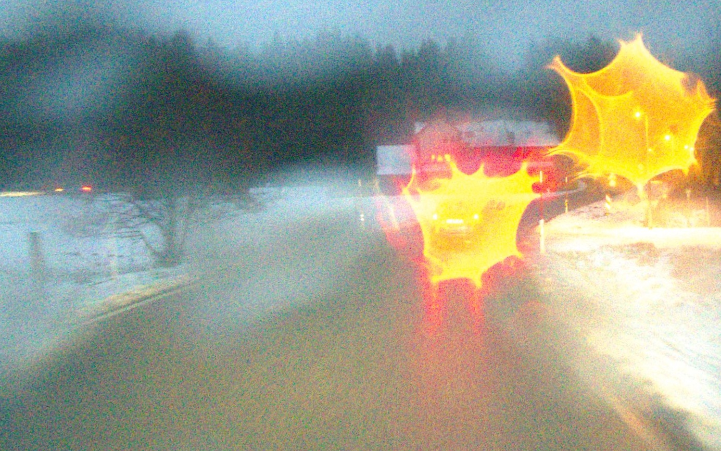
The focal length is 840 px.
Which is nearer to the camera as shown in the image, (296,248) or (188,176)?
(296,248)

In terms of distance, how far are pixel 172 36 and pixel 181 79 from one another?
301 cm

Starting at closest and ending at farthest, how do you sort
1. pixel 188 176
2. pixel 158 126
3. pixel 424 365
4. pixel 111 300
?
pixel 424 365
pixel 111 300
pixel 188 176
pixel 158 126

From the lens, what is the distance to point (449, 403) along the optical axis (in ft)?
22.3

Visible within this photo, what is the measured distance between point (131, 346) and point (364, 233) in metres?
27.5

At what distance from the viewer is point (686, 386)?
23.8ft

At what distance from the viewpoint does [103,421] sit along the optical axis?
6125 mm

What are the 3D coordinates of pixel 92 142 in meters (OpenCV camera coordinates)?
(-11.99, -3.53, 38.19)

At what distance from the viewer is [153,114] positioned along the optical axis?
38893mm

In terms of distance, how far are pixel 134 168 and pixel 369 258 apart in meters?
15.5

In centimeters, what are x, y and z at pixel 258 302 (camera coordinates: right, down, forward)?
(-154, 112, 1285)

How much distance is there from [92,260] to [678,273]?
116 ft

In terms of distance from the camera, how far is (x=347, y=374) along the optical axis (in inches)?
305

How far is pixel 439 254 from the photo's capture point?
2544cm

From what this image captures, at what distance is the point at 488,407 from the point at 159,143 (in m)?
30.4

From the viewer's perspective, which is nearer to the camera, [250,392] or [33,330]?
[250,392]

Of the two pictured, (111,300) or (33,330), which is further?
(111,300)

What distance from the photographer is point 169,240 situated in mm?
37361

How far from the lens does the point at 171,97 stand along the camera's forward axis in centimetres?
3536

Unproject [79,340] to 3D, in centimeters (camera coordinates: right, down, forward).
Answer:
(-311, 121, 951)

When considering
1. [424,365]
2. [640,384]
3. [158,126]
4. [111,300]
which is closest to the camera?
[640,384]

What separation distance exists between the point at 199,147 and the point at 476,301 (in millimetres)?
26125

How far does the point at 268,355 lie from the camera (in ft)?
28.5
